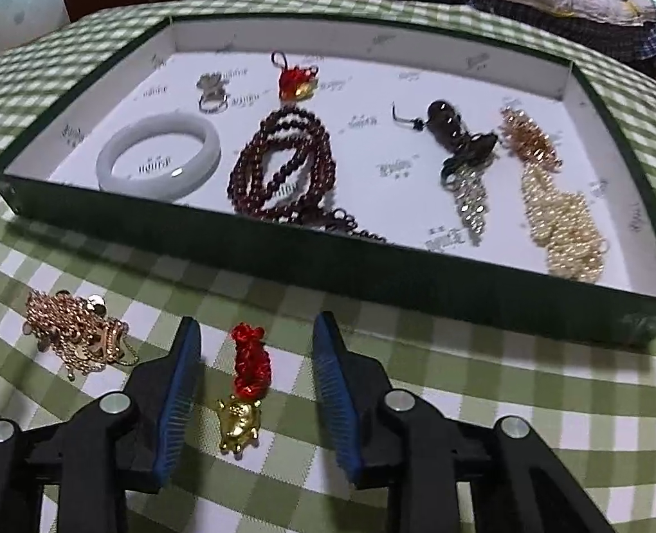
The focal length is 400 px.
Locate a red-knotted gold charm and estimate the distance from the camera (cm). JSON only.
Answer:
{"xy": [244, 395], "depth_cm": 11.8}

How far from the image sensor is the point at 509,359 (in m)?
0.134

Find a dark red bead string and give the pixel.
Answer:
[283, 170]

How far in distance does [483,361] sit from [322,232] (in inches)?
2.98

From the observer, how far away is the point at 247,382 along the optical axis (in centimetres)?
12.1

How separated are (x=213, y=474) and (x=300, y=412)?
34 millimetres

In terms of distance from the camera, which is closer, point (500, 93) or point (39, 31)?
point (500, 93)

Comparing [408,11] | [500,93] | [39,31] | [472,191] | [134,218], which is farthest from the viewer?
[39,31]

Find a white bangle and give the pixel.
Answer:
(159, 157)

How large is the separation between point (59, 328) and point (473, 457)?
14.8 centimetres

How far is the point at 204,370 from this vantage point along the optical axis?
128 mm

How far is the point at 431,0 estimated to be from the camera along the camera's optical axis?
475 mm

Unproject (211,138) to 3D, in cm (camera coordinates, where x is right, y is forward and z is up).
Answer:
(-5.9, 18.9, 6.6)

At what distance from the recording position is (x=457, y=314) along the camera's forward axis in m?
0.140

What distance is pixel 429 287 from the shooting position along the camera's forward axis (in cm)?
12.9

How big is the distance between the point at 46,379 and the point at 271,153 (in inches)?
5.88

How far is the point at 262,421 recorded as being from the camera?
4.70 inches

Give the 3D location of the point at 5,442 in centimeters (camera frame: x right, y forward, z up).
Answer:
(-6.0, 5.2, -3.7)

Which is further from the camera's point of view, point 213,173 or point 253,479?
point 213,173

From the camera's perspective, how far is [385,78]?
24.8cm

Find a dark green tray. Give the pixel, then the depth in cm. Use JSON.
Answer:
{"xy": [331, 260], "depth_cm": 13.0}
